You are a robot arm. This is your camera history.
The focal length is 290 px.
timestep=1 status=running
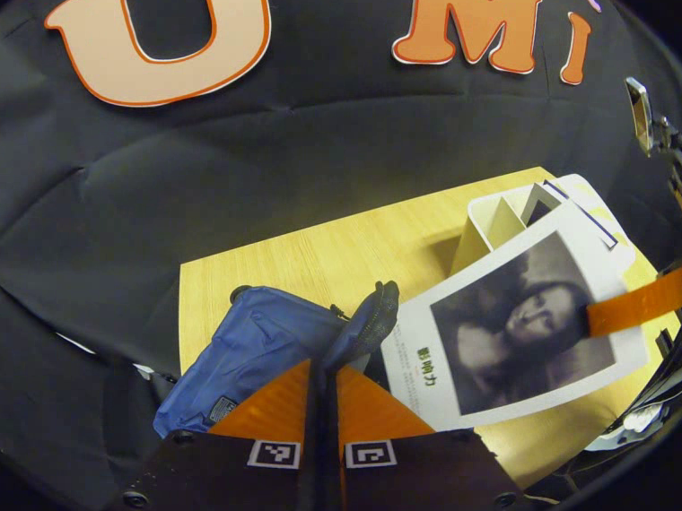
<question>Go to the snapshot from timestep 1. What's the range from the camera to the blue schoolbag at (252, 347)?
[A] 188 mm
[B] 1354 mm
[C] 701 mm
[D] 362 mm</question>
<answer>D</answer>
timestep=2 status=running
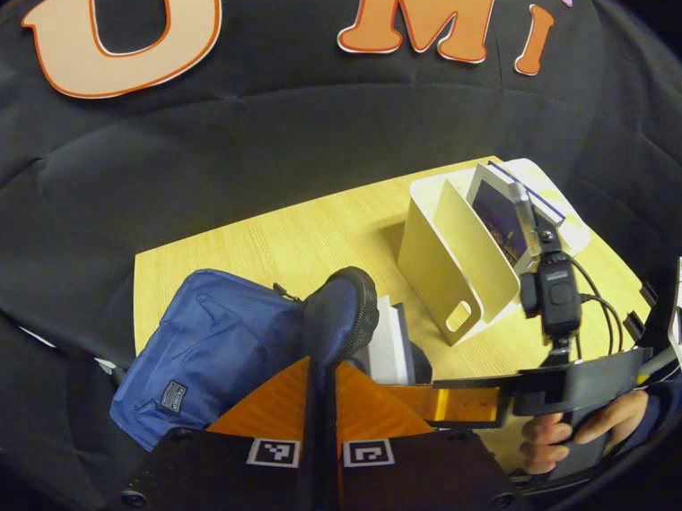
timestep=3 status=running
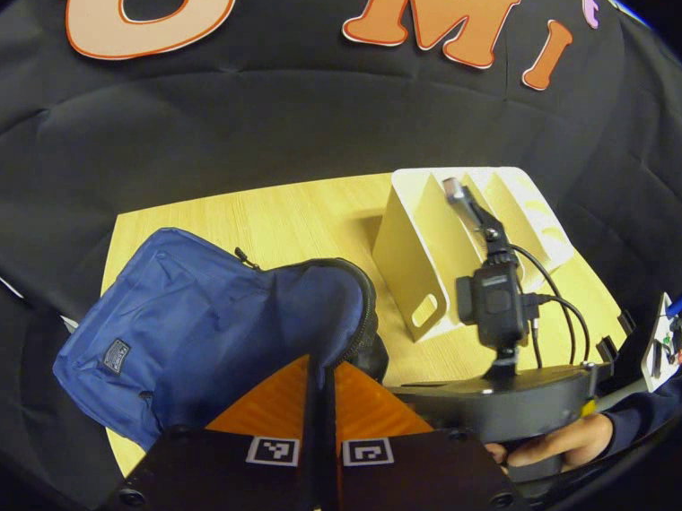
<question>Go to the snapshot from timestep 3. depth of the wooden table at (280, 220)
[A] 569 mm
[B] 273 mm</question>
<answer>A</answer>
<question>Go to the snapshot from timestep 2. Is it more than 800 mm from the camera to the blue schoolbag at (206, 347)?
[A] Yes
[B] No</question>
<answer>B</answer>
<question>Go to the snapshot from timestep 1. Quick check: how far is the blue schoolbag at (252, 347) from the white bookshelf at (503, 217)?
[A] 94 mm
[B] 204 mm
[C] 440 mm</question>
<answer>C</answer>
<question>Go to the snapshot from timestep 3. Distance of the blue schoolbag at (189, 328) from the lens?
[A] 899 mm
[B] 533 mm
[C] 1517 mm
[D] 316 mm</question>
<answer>D</answer>
